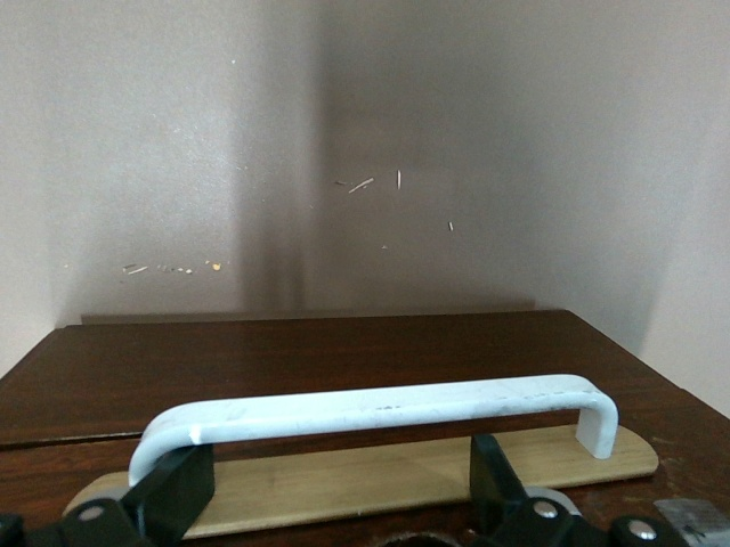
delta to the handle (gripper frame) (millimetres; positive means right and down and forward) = [-32, -22, -30]
